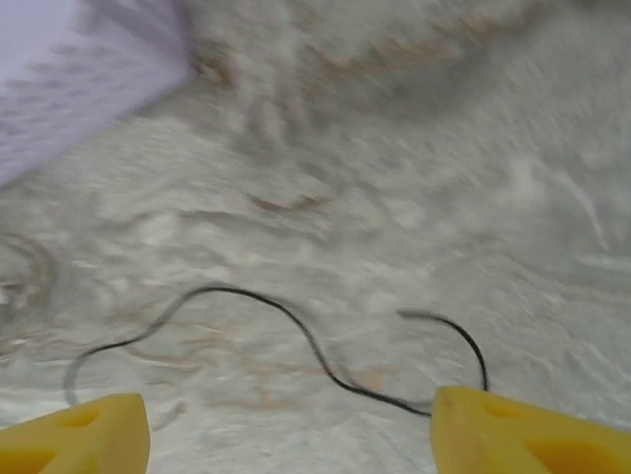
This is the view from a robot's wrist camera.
1. Which lies at the greater depth: the spot at pixel (78, 303) or the spot at pixel (369, 137)?
spot at pixel (78, 303)
2. Compute the depth of the spot at pixel (14, 100) in camera coordinates. In mm, please.
206
3. distance from camera to the spot at pixel (148, 121) (mm)?
263
